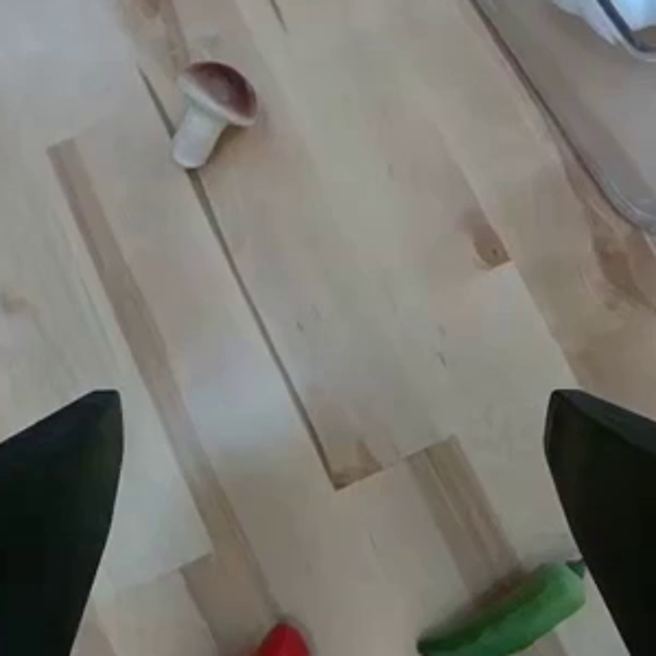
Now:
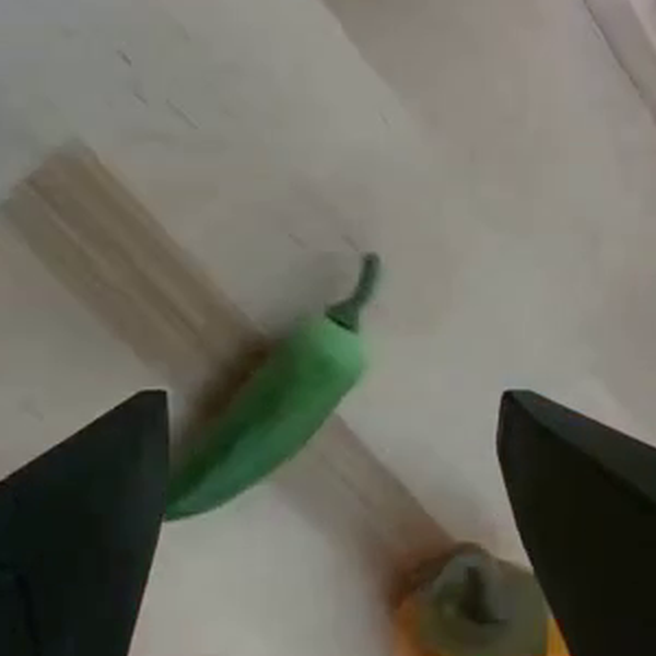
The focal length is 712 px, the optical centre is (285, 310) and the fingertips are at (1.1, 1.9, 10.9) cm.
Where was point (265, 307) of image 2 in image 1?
[527, 552]
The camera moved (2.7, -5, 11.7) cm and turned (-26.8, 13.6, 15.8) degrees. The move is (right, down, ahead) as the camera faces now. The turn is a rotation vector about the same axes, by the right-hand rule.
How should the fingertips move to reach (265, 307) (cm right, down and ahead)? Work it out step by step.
Same point in image 1: (527, 552)
Lens distortion: small
With the camera's turn undone = (527, 552) rotated by (26.8, -13.6, -15.8) degrees = (352, 162)
Shift in y = 162 - 307 = -145 px
Pixels from centre = 162 - 310 = -148 px
Depth = (focal length * move down - pixels from centre * move ahead) / shift = (712 * (-5) - (-148) * 11.7) / (-145) = (-3560 - (-1731.6)) / (-145) = -1828.4 / (-145) = 12.6 cm
Right of the camera = (x - centre x) * depth / focal length = (265 - 285) * 12.6 / 712 = -0.4 cm
Down from the camera = (y - centre y) * depth / focal length = (307 - 310) * 12.6 / 712 = -0.1 cm
Offset = (right, down, depth) - fingertips = (-0.4, -0.1, 12.6) - (1.1, 1.9, 10.9) = (-1.5, -2.0, 1.7) cm
Between the fingers? no
